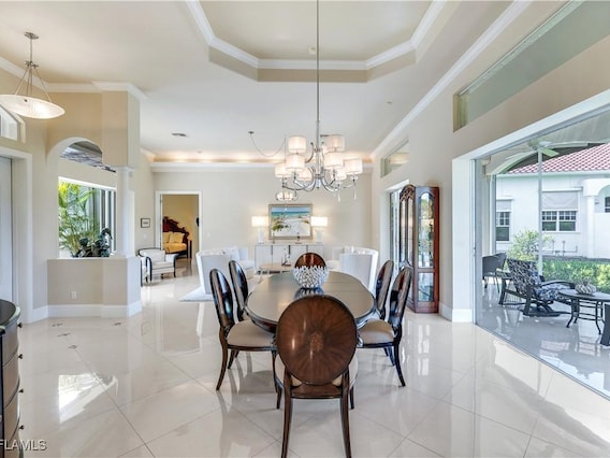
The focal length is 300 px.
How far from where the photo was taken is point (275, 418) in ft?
6.96

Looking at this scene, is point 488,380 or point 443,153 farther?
point 443,153

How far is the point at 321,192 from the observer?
29.0ft

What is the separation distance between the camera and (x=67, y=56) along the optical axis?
364 centimetres

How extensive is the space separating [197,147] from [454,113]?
6137 millimetres

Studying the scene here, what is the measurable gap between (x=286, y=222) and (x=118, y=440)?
7106mm

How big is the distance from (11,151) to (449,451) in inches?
222

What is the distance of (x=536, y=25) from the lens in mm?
2538

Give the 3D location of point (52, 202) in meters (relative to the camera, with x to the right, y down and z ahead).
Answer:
(-3.76, -0.39, 4.66)

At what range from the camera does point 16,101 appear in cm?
287

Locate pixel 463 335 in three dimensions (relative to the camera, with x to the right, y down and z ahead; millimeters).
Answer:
(1933, 1297, 3605)

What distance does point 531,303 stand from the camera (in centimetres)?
412

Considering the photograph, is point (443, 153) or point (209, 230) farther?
point (209, 230)

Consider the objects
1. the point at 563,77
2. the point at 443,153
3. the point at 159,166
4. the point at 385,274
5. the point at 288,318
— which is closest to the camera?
the point at 288,318

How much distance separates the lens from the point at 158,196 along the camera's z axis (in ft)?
28.8

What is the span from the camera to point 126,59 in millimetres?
3660

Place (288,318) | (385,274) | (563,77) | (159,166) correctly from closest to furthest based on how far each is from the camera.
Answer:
(288,318) → (563,77) → (385,274) → (159,166)

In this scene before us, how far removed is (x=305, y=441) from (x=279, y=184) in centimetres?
751

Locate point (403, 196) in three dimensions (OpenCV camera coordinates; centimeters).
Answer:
(171, -57, 518)

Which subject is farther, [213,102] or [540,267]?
[213,102]

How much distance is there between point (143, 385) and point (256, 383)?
3.11 feet

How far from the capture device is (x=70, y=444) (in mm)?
1925

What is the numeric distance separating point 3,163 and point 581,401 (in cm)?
675
